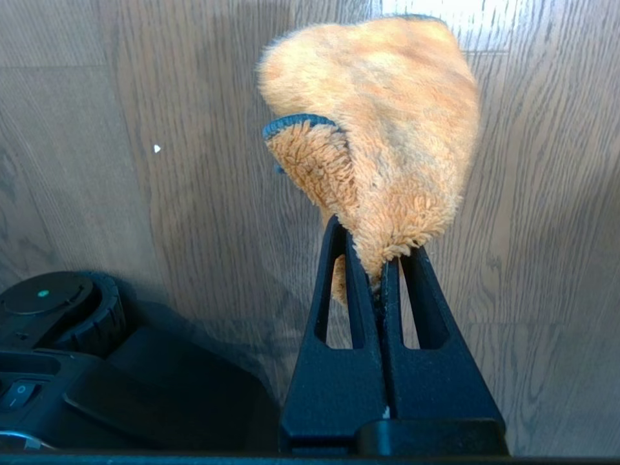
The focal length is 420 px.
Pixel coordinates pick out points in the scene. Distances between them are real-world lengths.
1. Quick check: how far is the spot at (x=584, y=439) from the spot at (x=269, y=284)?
0.521 meters
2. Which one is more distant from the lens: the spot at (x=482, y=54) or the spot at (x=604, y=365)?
the spot at (x=604, y=365)
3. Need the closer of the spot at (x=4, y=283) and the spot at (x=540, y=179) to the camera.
the spot at (x=540, y=179)
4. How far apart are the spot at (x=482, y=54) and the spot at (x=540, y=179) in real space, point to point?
0.145 meters
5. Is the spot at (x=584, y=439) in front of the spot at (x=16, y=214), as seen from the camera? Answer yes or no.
no
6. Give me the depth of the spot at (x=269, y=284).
0.512 meters
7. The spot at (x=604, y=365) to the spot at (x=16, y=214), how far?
0.758 meters
